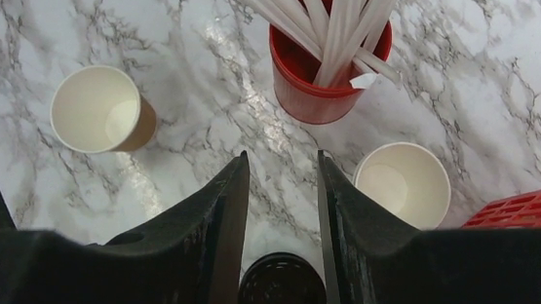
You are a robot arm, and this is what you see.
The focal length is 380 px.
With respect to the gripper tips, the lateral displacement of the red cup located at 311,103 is 2.0 centimetres right.
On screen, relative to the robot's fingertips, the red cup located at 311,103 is higher.
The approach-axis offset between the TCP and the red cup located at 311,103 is 16.5 centimetres.
